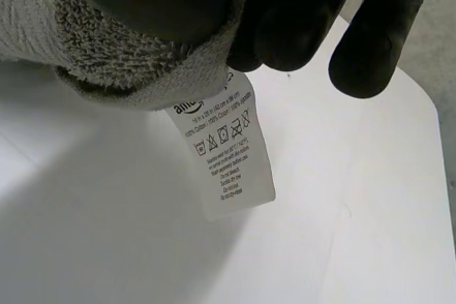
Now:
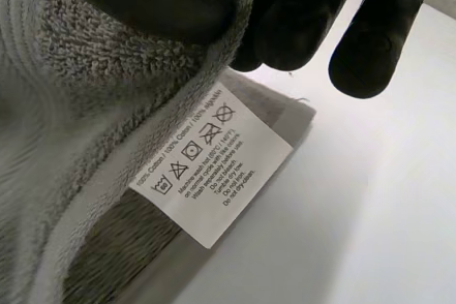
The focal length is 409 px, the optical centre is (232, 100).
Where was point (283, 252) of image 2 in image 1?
[137, 215]
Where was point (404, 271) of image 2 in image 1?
[257, 242]
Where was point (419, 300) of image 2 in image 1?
[265, 270]
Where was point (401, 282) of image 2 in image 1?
[252, 253]
